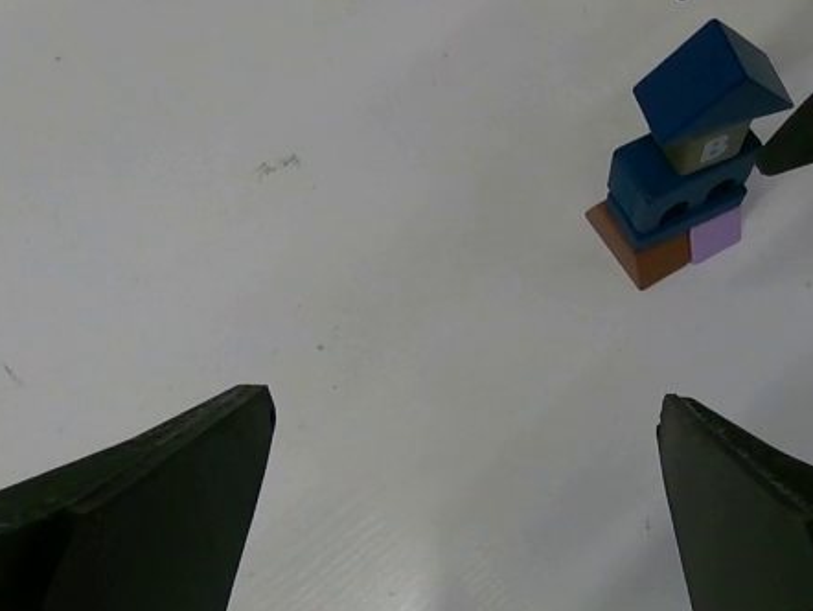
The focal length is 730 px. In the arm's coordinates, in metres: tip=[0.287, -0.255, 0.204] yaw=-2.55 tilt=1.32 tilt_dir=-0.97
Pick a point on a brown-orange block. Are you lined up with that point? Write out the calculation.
Brown-orange block: at (653, 264)
Going straight down, the gripper lands at: (497, 546)
Error right in the picture ≈ 0.078 m
Error up in the picture ≈ 0.130 m
Picture right, in the arm's axes = (cos(yaw), sin(yaw)) = (cos(-2.55), sin(-2.55)) = (-0.830, -0.558)
Picture up, in the arm's axes = (-sin(yaw), cos(yaw)) = (0.558, -0.830)
Move = error right × picture right + error up × picture up = 0.078 × (-0.830, -0.558) + 0.130 × (0.558, -0.830) = (0.008, -0.151) m
New position = tip + move = (0.287, -0.255) + (0.008, -0.151) = (0.295, -0.406) m
Distance to move = √(0.008² + (-0.151)²) = 0.151 m
Lined up (within 0.02 m)? 0.151 ≥ 0.02, so no
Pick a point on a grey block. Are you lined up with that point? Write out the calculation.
Grey block: at (710, 149)
Going straight down, the gripper lands at: (497, 546)
Error right in the picture ≈ 0.091 m
Error up in the picture ≈ 0.143 m
Picture right, in the arm's axes = (cos(yaw), sin(yaw)) = (cos(-2.55), sin(-2.55)) = (-0.830, -0.558)
Picture up, in the arm's axes = (-sin(yaw), cos(yaw)) = (0.558, -0.830)
Move = error right × picture right + error up × picture up = 0.091 × (-0.830, -0.558) + 0.143 × (0.558, -0.830) = (0.004, -0.169) m
New position = tip + move = (0.287, -0.255) + (0.004, -0.169) = (0.291, -0.424) m
Distance to move = √(0.004² + (-0.169)²) = 0.169 m
Lined up (within 0.02 m)? 0.169 ≥ 0.02, so no
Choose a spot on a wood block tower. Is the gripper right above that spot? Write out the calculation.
Wood block tower: at (681, 175)
Going straight down, the gripper lands at: (497, 546)
Error right in the picture ≈ 0.081 m
Error up in the picture ≈ 0.141 m
Picture right, in the arm's axes = (cos(yaw), sin(yaw)) = (cos(-2.55), sin(-2.55)) = (-0.830, -0.558)
Picture up, in the arm's axes = (-sin(yaw), cos(yaw)) = (0.558, -0.830)
Move = error right × picture right + error up × picture up = 0.081 × (-0.830, -0.558) + 0.141 × (0.558, -0.830) = (0.011, -0.162) m
New position = tip + move = (0.287, -0.255) + (0.011, -0.162) = (0.298, -0.417) m
Distance to move = √(0.011² + (-0.162)²) = 0.162 m
Lined up (within 0.02 m)? 0.162 ≥ 0.02, so no
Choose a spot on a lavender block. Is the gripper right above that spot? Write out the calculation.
Lavender block: at (718, 230)
Going straight down, the gripper lands at: (497, 546)
Error right in the picture ≈ 0.110 m
Error up in the picture ≈ 0.146 m
Picture right, in the arm's axes = (cos(yaw), sin(yaw)) = (cos(-2.55), sin(-2.55)) = (-0.830, -0.558)
Picture up, in the arm's axes = (-sin(yaw), cos(yaw)) = (0.558, -0.830)
Move = error right × picture right + error up × picture up = 0.110 × (-0.830, -0.558) + 0.146 × (0.558, -0.830) = (-0.010, -0.183) m
New position = tip + move = (0.287, -0.255) + (-0.010, -0.183) = (0.277, -0.438) m
Distance to move = √((-0.010)² + (-0.183)²) = 0.183 m
Lined up (within 0.02 m)? 0.183 ≥ 0.02, so no
